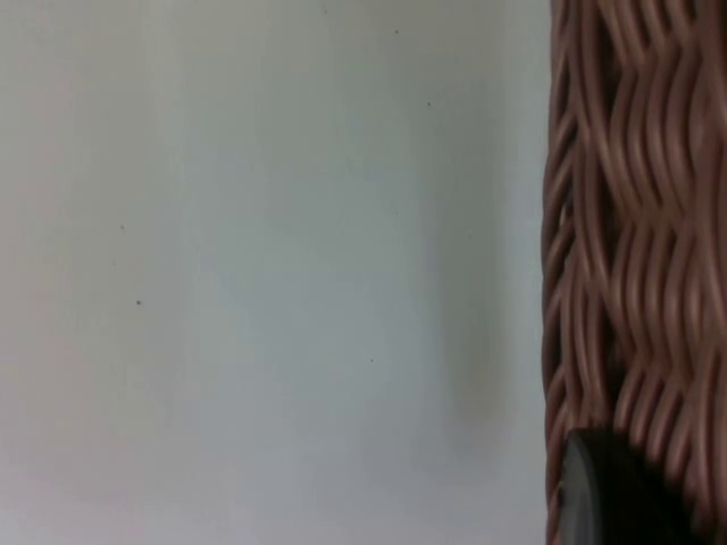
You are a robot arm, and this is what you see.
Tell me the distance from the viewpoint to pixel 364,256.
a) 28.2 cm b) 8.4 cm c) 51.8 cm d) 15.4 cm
a
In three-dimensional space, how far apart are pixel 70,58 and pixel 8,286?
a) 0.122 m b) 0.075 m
b
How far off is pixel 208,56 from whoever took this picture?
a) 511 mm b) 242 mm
b
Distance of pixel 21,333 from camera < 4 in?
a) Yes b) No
b
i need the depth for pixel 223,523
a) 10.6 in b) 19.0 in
a
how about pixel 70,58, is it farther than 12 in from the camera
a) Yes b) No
b
